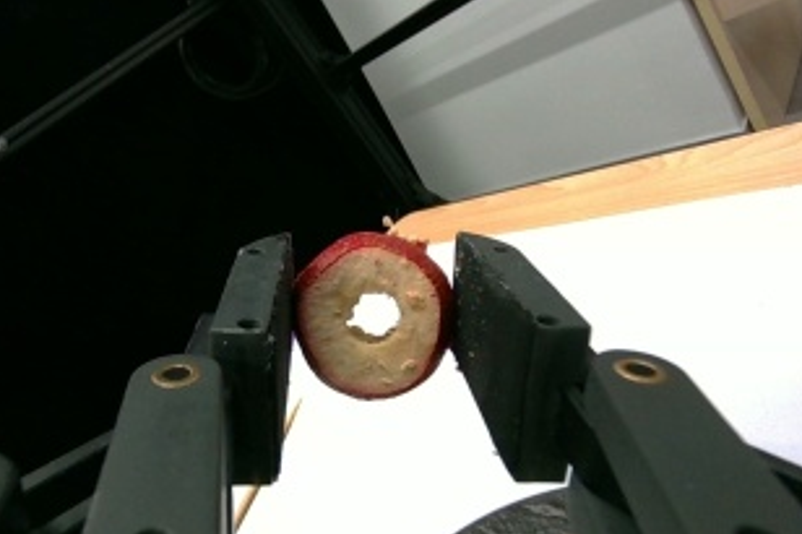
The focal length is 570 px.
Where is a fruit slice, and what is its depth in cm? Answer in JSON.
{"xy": [368, 363], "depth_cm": 10.3}
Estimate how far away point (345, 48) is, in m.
1.51
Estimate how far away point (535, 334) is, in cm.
7.3
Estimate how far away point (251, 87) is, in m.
1.47
